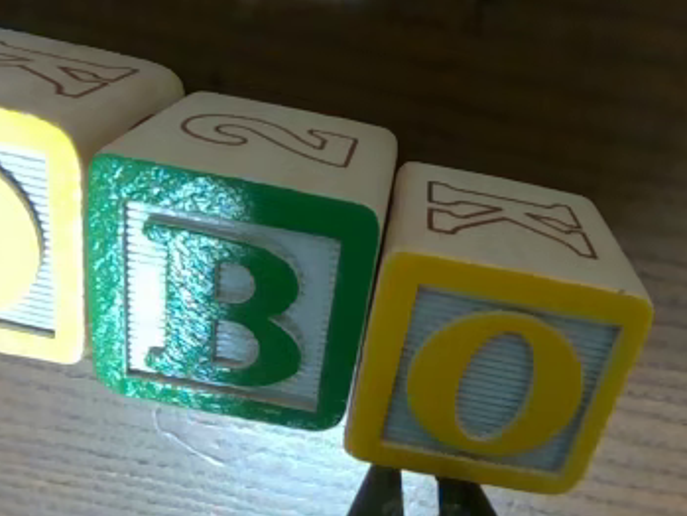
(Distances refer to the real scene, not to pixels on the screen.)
point <660, 150> distance from point <329, 367>: 2.2 inches
point <650, 282> depth: 3.7 inches
Euclidean distance point <642, 272> to point <463, 52>: 1.7 inches
point <329, 367>-to-point <642, 272> depth gap: 0.9 inches
point <75, 205> / point <650, 282> distance: 3.2 inches
camera range to point <422, 337>: 2.7 inches
point <463, 52> depth: 3.3 inches
point <660, 150> depth value: 3.4 inches
